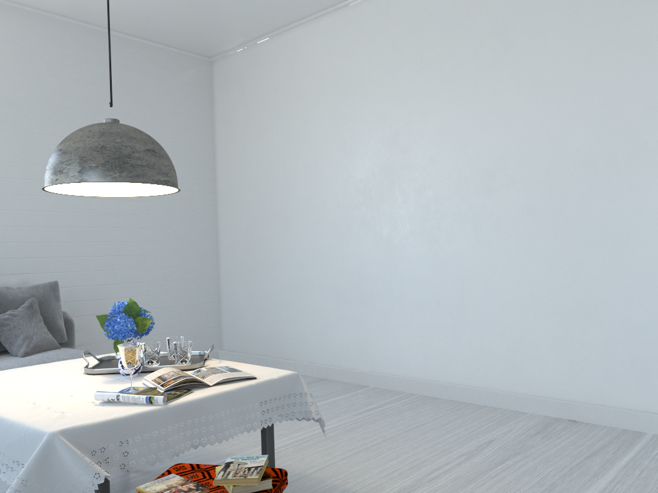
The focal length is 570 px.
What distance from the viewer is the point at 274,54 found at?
6.19 meters

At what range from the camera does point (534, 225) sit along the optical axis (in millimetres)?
4309

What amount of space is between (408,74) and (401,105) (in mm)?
274

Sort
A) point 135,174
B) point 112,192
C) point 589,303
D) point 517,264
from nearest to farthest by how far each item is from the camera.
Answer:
point 135,174
point 112,192
point 589,303
point 517,264

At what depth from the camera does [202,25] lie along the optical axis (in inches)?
233

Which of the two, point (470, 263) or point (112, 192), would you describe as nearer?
point (112, 192)

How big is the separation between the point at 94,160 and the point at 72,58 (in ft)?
13.1

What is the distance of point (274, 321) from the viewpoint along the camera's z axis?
248 inches

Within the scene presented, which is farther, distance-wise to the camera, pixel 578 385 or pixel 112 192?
pixel 578 385

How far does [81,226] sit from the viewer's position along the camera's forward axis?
225 inches

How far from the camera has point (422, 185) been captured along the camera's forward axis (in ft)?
16.3

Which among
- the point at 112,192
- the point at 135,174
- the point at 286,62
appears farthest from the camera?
the point at 286,62

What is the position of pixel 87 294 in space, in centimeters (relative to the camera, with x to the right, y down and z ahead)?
(-244, 38, 576)

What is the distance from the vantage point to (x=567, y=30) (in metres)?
4.11

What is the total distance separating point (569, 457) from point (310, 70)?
427cm

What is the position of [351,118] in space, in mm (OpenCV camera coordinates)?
(213, -1333, 5484)

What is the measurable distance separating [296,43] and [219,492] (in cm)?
517

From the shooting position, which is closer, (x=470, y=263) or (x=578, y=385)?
(x=578, y=385)

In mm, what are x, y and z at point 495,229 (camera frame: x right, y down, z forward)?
(1323, -217, 4520)

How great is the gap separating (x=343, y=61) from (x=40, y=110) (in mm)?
2948

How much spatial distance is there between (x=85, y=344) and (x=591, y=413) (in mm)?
4635

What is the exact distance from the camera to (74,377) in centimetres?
271

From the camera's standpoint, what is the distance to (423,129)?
4.94 metres
